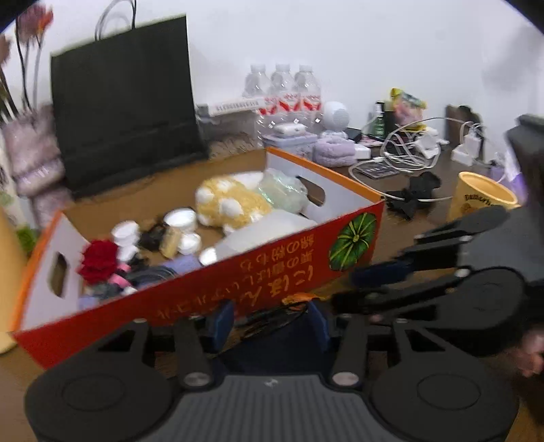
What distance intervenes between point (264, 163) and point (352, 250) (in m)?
0.214

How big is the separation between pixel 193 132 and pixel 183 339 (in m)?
0.388

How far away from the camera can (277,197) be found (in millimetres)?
277

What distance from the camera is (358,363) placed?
66mm

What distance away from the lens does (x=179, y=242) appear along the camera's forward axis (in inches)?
10.42

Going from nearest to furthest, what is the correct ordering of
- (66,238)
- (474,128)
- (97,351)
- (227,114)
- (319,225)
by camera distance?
1. (97,351)
2. (319,225)
3. (66,238)
4. (227,114)
5. (474,128)

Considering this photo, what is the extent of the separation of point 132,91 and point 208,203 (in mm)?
247

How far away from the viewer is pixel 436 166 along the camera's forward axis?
508mm

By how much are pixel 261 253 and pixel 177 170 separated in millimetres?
217

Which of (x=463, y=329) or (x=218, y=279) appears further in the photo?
(x=218, y=279)

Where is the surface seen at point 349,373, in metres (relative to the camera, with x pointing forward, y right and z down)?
(0.062, 0.021, 0.036)

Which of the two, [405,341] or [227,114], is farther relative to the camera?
[227,114]

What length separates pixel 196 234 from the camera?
289mm

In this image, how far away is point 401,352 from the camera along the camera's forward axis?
6.8 cm

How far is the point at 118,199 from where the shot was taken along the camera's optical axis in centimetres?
28.1

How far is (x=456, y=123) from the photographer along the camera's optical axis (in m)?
0.785

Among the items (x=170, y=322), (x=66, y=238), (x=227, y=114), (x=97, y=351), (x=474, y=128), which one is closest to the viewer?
(x=97, y=351)

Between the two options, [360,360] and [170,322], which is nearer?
[360,360]

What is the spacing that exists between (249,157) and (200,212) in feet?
0.397

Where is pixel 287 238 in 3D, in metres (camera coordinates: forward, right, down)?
(0.167, 0.009, -0.004)

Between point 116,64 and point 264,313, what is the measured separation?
0.415 meters

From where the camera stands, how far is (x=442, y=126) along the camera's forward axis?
0.820m

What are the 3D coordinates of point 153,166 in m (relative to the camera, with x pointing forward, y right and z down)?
(0.379, -0.202, -0.133)
